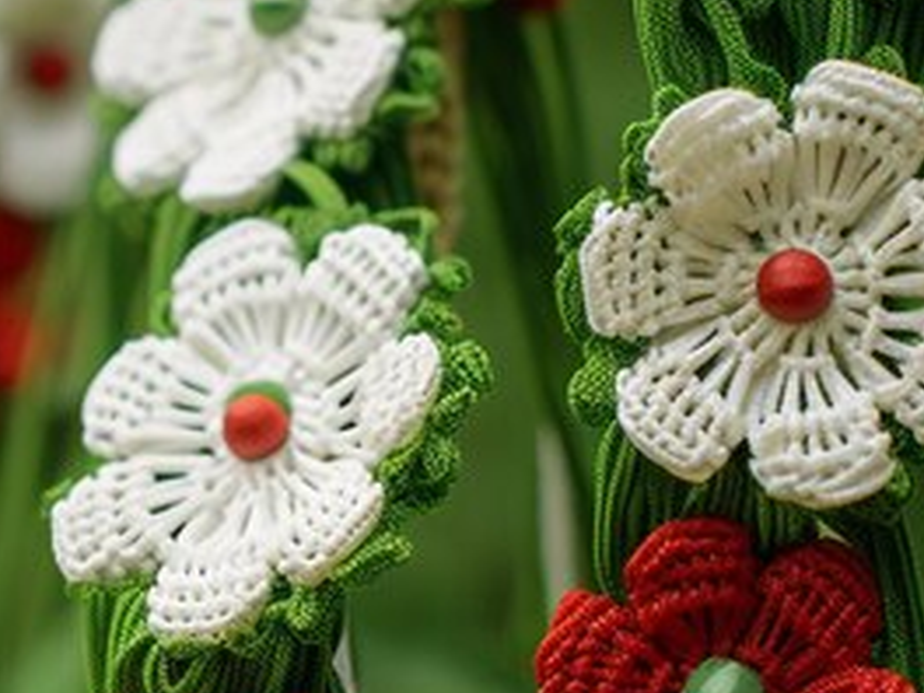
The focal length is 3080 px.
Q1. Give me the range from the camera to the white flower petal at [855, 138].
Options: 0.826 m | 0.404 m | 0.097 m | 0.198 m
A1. 0.404 m

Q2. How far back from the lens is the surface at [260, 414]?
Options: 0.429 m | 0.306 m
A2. 0.429 m

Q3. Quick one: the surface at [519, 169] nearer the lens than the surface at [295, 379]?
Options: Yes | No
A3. No

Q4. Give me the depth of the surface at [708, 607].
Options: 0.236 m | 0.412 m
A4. 0.412 m

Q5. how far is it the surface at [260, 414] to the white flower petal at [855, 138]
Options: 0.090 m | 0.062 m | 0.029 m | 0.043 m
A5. 0.090 m

